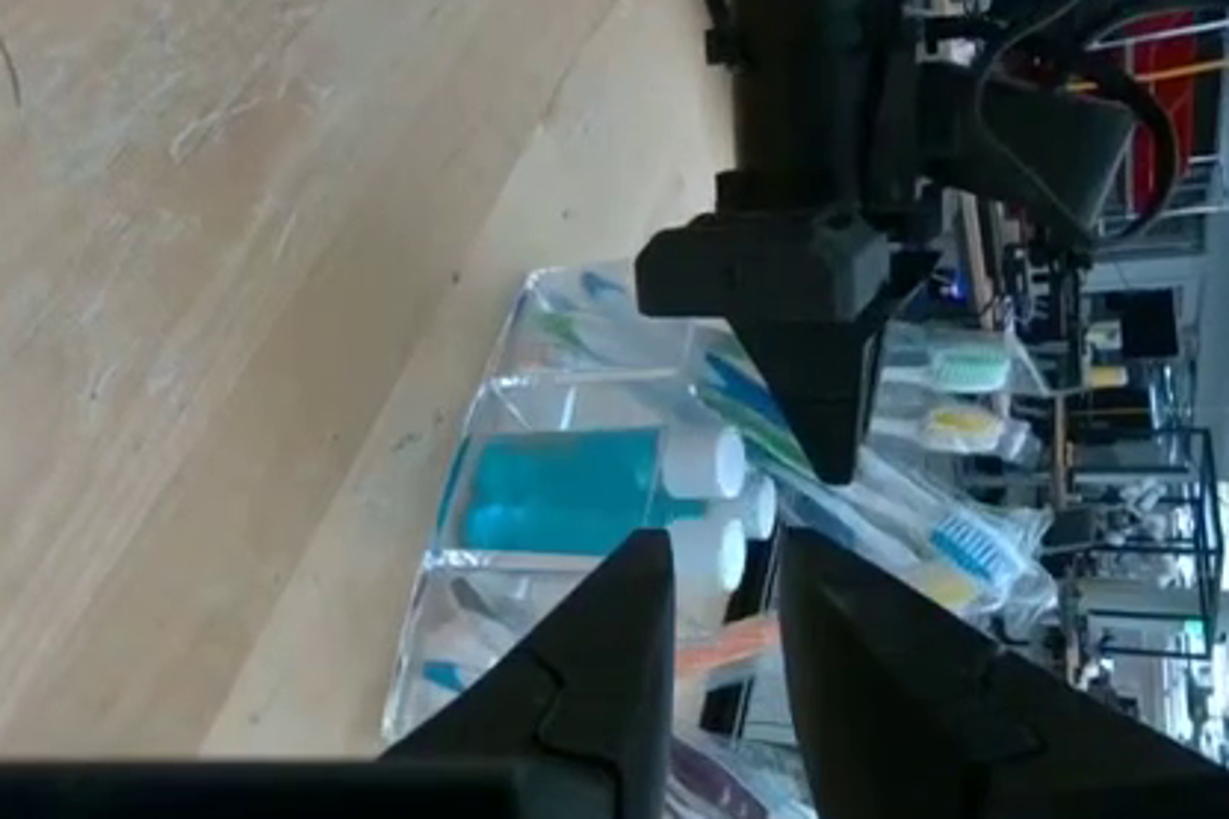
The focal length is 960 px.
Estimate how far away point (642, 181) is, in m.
0.469
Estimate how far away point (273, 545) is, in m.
0.257
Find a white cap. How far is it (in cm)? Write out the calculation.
Pixel: (701, 450)
Edge pixels: (660, 462), (745, 462)
Size in the image = 745 − 660 = 85 px
True size ≈ 2.7 cm
Depth = focal length × true size / size in the image = 960 × 2.7 / 85 = 30.5 cm
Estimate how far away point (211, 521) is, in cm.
23.9
